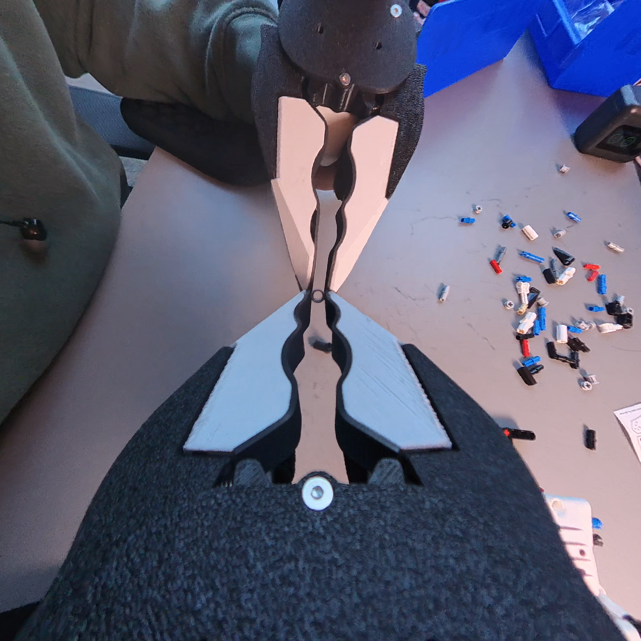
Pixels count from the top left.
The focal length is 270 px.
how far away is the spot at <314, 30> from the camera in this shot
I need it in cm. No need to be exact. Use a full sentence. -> From where the picture was taken, the spot at <314, 30> is about 13 cm away.
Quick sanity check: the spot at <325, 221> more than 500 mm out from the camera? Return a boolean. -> False
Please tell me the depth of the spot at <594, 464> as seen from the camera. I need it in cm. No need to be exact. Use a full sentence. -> Looking through the camera, the spot at <594, 464> is about 22 cm away.
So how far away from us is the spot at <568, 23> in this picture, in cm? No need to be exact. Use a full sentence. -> In camera coordinates, the spot at <568, 23> has a depth of 36 cm.
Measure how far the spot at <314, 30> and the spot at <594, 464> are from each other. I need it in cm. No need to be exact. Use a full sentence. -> The spot at <314, 30> and the spot at <594, 464> are 36 cm apart.
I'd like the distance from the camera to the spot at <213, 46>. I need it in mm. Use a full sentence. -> The distance from the camera to the spot at <213, 46> is 213 mm.
